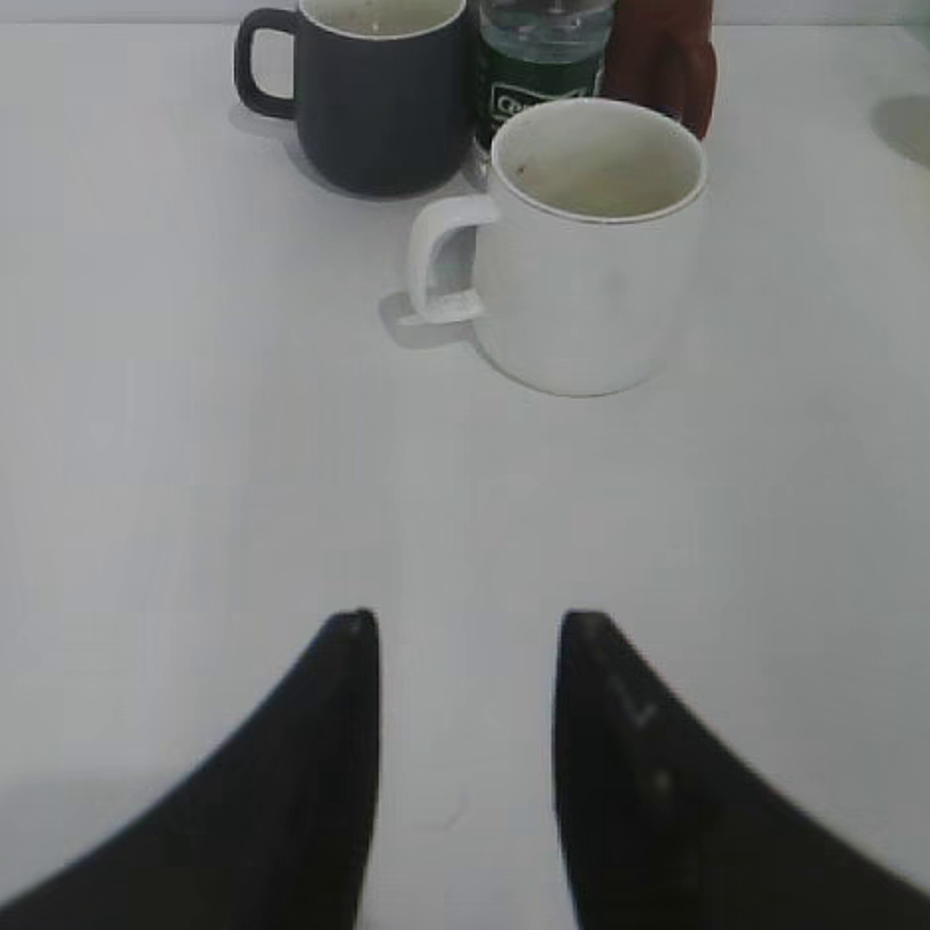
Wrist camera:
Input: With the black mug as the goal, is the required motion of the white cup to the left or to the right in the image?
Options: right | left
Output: left
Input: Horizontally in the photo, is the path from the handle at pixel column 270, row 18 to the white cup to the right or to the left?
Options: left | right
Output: right
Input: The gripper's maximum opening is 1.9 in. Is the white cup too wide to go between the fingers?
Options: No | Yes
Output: Yes
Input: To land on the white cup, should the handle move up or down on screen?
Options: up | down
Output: down
